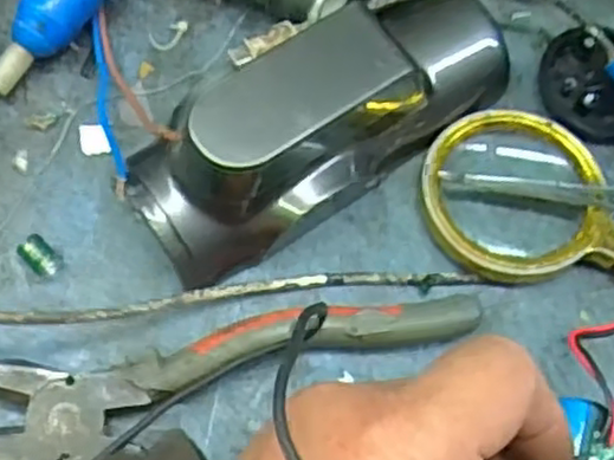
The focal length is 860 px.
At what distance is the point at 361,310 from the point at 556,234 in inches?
3.43

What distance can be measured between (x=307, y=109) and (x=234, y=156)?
0.095 ft

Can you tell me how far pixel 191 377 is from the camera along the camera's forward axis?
29.1cm

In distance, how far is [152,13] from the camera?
0.355 m

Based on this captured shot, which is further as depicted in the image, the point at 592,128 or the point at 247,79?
the point at 592,128

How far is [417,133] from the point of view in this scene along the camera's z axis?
333mm

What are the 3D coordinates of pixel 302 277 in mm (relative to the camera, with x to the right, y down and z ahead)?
(-2, 18, 319)

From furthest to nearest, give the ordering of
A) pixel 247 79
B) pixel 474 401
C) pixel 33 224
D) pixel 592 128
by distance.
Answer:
1. pixel 592 128
2. pixel 33 224
3. pixel 247 79
4. pixel 474 401

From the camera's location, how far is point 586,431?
29.3 cm

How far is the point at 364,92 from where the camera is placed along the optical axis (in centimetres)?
29.0

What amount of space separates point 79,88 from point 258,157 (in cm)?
10.2

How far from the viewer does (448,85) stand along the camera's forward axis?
1.084 ft

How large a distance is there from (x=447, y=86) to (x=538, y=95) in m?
0.051

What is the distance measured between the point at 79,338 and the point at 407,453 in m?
0.152

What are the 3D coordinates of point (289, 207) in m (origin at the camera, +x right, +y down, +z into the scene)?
(-0.006, -0.008, 0.301)

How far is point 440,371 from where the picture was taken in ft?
0.729

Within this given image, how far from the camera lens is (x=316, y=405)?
0.736 feet

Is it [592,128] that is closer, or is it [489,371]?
[489,371]

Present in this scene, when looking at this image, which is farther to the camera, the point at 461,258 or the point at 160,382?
the point at 461,258

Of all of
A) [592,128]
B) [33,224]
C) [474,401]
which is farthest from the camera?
[592,128]

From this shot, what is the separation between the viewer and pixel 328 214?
33.0 cm

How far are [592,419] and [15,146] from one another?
23.3 centimetres

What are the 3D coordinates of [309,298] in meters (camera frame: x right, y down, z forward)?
(0.001, 0.026, 0.320)
